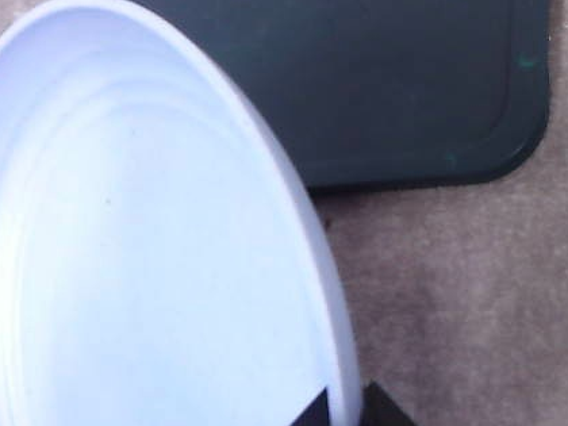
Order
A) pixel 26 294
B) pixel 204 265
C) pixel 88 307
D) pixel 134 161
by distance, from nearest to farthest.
1. pixel 204 265
2. pixel 134 161
3. pixel 88 307
4. pixel 26 294

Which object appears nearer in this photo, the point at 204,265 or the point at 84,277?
the point at 204,265

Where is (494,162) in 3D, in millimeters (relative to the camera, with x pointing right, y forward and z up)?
(71, 202, 17)

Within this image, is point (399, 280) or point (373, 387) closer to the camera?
point (373, 387)

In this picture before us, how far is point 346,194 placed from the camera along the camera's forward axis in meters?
0.240

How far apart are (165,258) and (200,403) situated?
4.1cm

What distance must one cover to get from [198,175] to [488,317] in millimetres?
105

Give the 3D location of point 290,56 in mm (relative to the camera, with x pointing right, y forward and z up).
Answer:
(3, 273, 68)

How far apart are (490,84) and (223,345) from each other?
133 millimetres

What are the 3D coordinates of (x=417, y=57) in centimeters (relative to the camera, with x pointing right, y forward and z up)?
(5.1, 23.6, 6.0)

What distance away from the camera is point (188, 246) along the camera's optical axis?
16.4 centimetres

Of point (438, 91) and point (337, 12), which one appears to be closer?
point (438, 91)

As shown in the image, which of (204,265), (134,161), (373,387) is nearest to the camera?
(373,387)

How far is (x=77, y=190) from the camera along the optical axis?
0.203m

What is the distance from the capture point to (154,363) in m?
0.179

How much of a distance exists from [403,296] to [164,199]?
0.300 feet

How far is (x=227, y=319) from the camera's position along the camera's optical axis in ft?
0.499

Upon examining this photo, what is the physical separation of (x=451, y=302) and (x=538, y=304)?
1.15 inches

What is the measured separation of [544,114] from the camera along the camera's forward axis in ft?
0.653

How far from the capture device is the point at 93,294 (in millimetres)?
202

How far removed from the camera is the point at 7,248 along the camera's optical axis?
22.8 centimetres

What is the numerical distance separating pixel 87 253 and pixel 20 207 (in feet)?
0.119

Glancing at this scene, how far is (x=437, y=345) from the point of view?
7.89 inches
